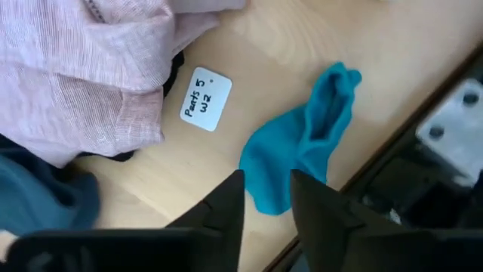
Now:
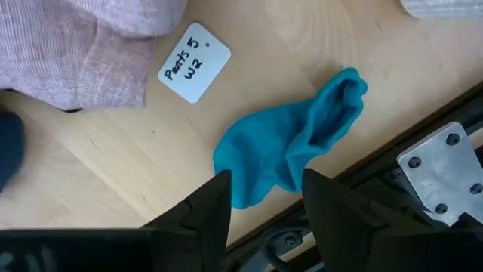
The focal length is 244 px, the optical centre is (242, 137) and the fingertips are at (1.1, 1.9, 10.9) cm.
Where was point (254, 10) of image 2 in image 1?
[241, 42]
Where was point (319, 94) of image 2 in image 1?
[312, 94]
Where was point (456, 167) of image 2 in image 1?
out of view
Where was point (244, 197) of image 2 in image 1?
[276, 204]
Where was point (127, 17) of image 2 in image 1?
[134, 81]
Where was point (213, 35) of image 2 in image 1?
[214, 72]
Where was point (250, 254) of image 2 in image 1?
[294, 260]
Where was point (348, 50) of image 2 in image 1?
[333, 48]
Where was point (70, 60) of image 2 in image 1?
[108, 121]
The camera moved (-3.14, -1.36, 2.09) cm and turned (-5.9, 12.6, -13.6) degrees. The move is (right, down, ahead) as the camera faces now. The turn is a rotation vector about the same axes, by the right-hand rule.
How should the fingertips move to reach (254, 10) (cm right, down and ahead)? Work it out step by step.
Match in image 1: (241, 42)
Lens distortion: small
With the camera's turn undone = (241, 42) rotated by (5.9, -12.6, 13.6) degrees = (213, 6)
Disparity in x = 213 - 254 = -41 px
Pixels from centre = 213 - 242 = -29 px
Depth = (focal length * move right - pixels from centre * move ahead) / disparity = (244 * (-3.14) - (-29) * 2.09) / (-41) = (-766.16 - (-60.61)) / (-41) = -705.55 / (-41) = 17.2 cm
Right of the camera = (x - centre x) * depth / focal length = (254 - 242) * 17.2 / 244 = 0.8 cm
Down from the camera = (y - centre y) * depth / focal length = (10 - 137) * 17.2 / 244 = -9.0 cm
Offset = (right, down, depth) - fingertips = (0.8, -9.0, 17.2) - (1.1, 1.9, 10.9) = (-0.3, -10.9, 6.3) cm
Between the fingers? no
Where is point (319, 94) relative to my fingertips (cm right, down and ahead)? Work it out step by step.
Match in image 1: (312, 94)
Lens distortion: small
With the camera's turn undone = (312, 94) rotated by (5.9, -12.6, 13.6) degrees = (269, 81)
Disparity in x = 269 - 319 = -50 px
Pixels from centre = 269 - 242 = 27 px
Depth = (focal length * move right - pixels from centre * move ahead) / disparity = (244 * (-3.14) - 27 * 2.09) / (-50) = (-766.16 - 56.43) / (-50) = -822.59 / (-50) = 16.5 cm
Right of the camera = (x - centre x) * depth / focal length = (319 - 242) * 16.5 / 244 = 5.2 cm
Down from the camera = (y - centre y) * depth / focal length = (94 - 137) * 16.5 / 244 = -2.9 cm
Offset = (right, down, depth) - fingertips = (5.2, -2.9, 16.5) - (1.1, 1.9, 10.9) = (4.1, -4.8, 5.6) cm
Between the fingers? no
